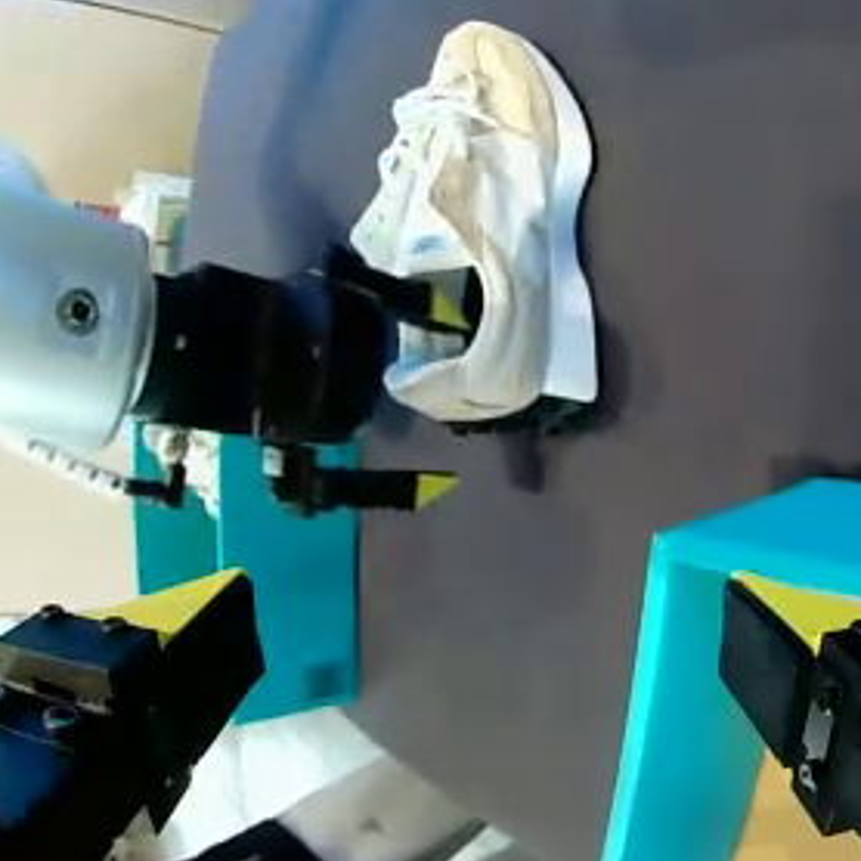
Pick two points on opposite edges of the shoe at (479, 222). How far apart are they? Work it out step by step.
Actual size ≈ 14.1 cm
Opposite edges: (354, 226), (577, 219)
Size in the image = √((577 - 354)² + (226 - 219)²) = 223 px
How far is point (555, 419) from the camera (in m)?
0.412
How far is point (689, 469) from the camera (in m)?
0.348
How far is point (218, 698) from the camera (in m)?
0.085
